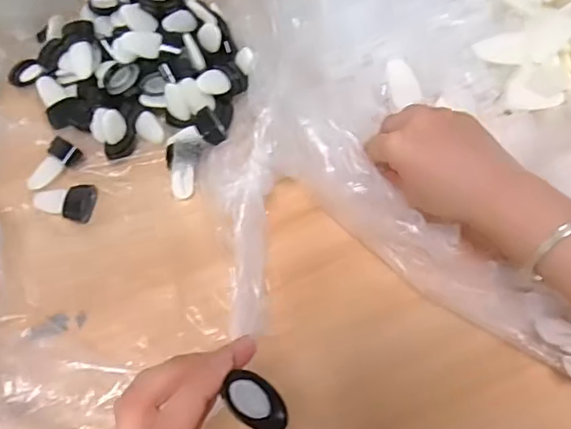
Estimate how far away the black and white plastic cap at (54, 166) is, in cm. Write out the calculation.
Endpoints: (66, 139), (34, 191)
Actual span ≈ 5.2 cm
Span in the image = √((66 − 34)² + (191 − 139)²) = 61 px
Focal length ≈ 540 px
Distance from the camera = focal length × actual span ÷ span in the image = 540 × 5.2 ÷ 61 = 46.0 cm
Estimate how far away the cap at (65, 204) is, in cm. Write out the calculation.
Endpoints: (32, 201), (97, 201)
Actual span ≈ 5.3 cm
Span in the image = 97 − 32 = 65 px
Distance from the camera = focal length × actual span ÷ span in the image = 540 × 5.3 ÷ 65 = 44.0 cm
